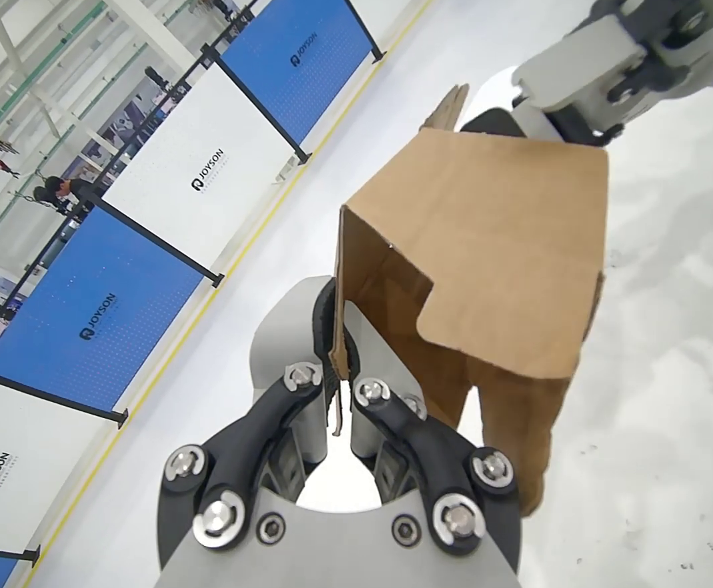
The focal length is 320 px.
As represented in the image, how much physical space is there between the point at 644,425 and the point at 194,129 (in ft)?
9.727

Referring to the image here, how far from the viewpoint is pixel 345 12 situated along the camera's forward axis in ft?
9.904

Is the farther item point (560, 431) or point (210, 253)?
point (210, 253)

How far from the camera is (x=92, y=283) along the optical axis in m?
2.164

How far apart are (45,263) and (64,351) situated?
0.692 meters

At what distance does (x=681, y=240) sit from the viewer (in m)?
0.295

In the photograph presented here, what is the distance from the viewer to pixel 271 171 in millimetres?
2894

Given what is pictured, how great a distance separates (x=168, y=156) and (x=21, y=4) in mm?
3790

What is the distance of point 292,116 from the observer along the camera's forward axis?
2.903 metres

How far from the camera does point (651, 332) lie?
274 mm

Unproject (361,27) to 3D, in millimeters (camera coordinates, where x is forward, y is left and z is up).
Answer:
(3146, -49, 2640)

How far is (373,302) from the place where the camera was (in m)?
0.148

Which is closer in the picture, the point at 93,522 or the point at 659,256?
the point at 659,256

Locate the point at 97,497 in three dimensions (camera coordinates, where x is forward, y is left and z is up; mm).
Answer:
(2075, 1915, -1507)

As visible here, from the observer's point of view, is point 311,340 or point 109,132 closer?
point 311,340

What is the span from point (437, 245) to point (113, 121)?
5805 millimetres

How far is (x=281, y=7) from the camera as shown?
2.642m
